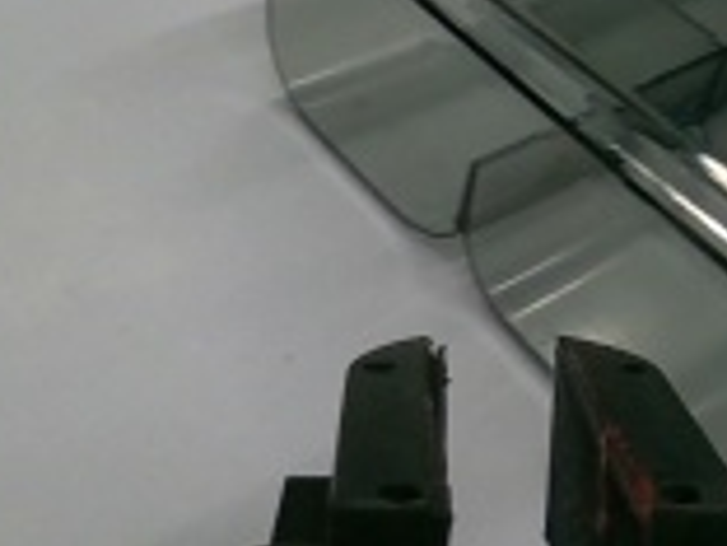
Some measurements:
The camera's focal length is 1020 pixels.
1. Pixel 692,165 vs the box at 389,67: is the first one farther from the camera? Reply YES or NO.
NO
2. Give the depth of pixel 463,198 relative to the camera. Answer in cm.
16.7 centimeters
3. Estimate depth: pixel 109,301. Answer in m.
0.170 meters
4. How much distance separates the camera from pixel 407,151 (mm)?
175 millimeters
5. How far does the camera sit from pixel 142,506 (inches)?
5.7 inches
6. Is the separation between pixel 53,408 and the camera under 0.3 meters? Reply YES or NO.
YES
